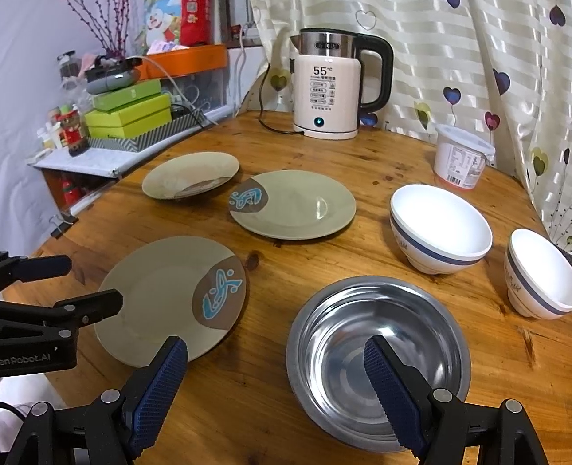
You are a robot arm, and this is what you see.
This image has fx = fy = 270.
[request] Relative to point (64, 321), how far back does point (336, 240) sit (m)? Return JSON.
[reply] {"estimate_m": 0.189}
